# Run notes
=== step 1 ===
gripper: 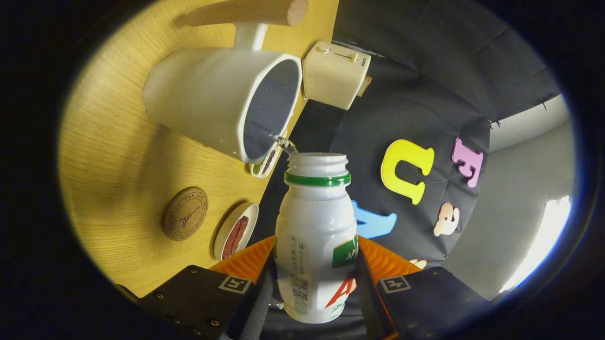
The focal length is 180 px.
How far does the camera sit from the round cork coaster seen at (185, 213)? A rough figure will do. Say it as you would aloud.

One hundred ninety millimetres

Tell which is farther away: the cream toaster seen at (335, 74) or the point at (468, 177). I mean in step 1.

The point at (468, 177)

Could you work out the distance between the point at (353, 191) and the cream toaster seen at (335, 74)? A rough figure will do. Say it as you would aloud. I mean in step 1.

Five hundred fifty-nine millimetres

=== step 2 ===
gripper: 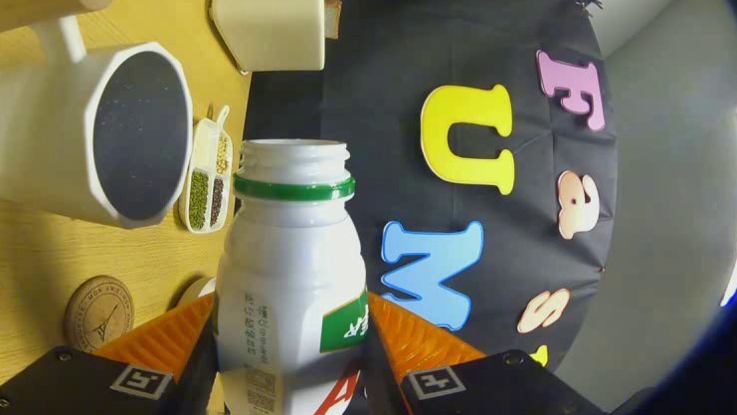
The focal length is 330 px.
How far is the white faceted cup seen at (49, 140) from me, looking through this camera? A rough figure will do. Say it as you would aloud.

Sixty-two millimetres

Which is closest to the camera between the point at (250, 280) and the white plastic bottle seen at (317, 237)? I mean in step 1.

The point at (250, 280)

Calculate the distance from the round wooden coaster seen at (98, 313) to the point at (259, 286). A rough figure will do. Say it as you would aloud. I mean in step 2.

One hundred ninety-five millimetres

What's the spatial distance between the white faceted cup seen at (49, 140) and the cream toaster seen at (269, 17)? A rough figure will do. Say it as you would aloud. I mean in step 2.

Three hundred seventy-seven millimetres

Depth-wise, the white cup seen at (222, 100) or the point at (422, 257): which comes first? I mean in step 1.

The white cup seen at (222, 100)

